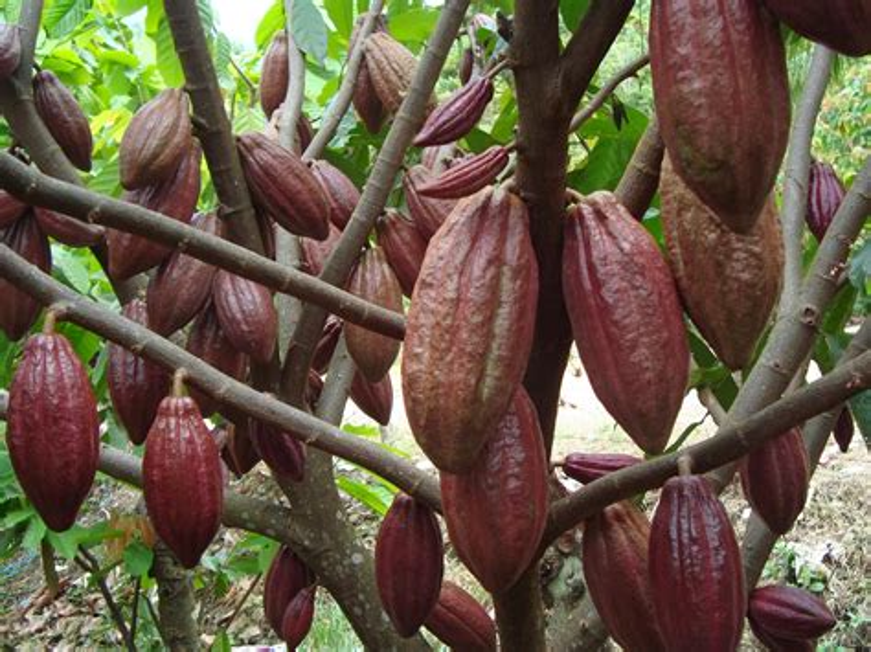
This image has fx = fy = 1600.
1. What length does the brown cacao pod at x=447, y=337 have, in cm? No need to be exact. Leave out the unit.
20
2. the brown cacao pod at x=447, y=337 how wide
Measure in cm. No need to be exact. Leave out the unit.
8
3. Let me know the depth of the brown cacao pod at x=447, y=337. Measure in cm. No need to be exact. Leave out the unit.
109
